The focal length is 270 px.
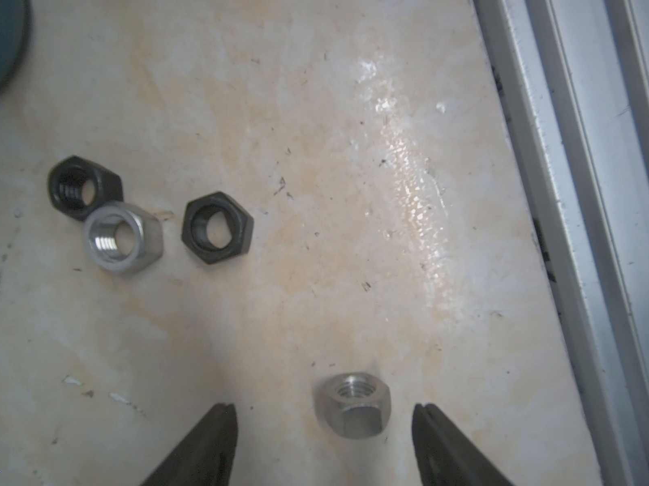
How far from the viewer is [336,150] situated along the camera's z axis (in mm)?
114

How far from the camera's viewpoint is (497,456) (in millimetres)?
116

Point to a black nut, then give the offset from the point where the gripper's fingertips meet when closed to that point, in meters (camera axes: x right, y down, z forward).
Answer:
(216, 227), offset (-0.042, -0.061, 0.020)

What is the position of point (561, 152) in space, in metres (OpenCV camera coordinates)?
(0.097, -0.035, 0.117)

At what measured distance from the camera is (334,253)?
114 mm

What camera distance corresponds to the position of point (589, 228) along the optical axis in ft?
0.39

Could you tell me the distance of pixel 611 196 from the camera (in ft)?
0.39

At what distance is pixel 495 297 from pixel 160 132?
153mm

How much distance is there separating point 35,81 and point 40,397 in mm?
122

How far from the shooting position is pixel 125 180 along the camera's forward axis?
0.11m

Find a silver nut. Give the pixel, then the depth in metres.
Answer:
(353, 406), 0.093 metres

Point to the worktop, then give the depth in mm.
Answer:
(297,125), 114 mm

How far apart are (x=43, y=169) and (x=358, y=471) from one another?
0.18 metres

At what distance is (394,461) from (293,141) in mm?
133

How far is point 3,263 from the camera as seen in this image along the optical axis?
0.356ft

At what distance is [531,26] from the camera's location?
4.62 inches

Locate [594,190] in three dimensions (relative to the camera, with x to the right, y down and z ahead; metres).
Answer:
(0.112, -0.020, 0.118)
